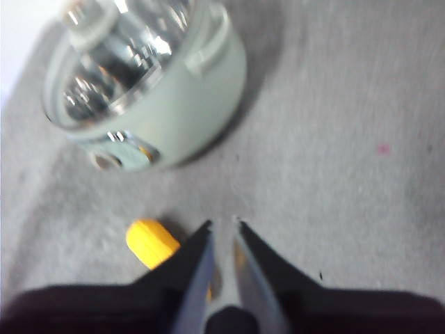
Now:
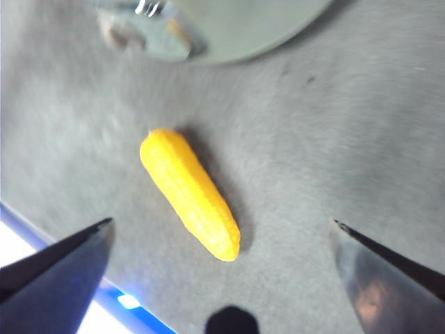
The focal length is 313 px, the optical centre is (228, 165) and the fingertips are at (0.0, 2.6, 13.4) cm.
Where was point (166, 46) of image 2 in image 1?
[133, 160]
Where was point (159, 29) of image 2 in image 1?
[125, 149]
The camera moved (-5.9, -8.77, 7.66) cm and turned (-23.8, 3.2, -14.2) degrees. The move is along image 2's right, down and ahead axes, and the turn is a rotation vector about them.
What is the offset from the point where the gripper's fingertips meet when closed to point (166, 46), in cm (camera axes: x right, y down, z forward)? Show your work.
Same point in image 1: (133, 160)
Lens distortion: small
With the camera's turn undone = (133, 160) rotated by (23.8, -3.2, 14.2) degrees = (123, -10)
Parallax in y = -10 - 46 = -56 px
Pixels from centre = -10 - 165 = -175 px
Depth = (focal length · move down - pixels from centre · move ahead) / parallax = (313 · (-8.77) - (-175) · 7.66) / (-56) = (-2745.01 - (-1340.5)) / (-56) = -1404.51 / (-56) = 25.1 cm
Right of the camera = (x - centre x) · depth / focal length = (166 - 228) · 25.1 / 313 = -5.0 cm
Down from the camera = (y - centre y) · depth / focal length = (46 - 165) · 25.1 / 313 = -9.5 cm
Offset = (right, down, depth) - fingertips = (-5.0, -9.5, 25.1) - (0.0, 2.6, 13.4) = (-5.0, -12.1, 11.7) cm
Between the fingers? no
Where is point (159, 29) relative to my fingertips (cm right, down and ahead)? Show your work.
Same point in image 1: (125, 149)
Lens distortion: small
With the camera's turn undone = (125, 149) rotated by (23.8, -3.2, 14.2) degrees = (115, -26)
Parallax in y = -26 - 29 = -55 px
Pixels from centre = -26 - 165 = -191 px
Depth = (focal length · move down - pixels from centre · move ahead) / parallax = (313 · (-8.77) - (-191) · 7.66) / (-55) = (-2745.01 - (-1463.06)) / (-55) = -1281.95 / (-55) = 23.3 cm
Right of the camera = (x - centre x) · depth / focal length = (159 - 228) · 23.3 / 313 = -5.1 cm
Down from the camera = (y - centre y) · depth / focal length = (29 - 165) · 23.3 / 313 = -10.1 cm
Offset = (right, down, depth) - fingertips = (-5.1, -10.1, 23.3) - (0.0, 2.6, 13.4) = (-5.1, -12.7, 9.9) cm
Between the fingers? no
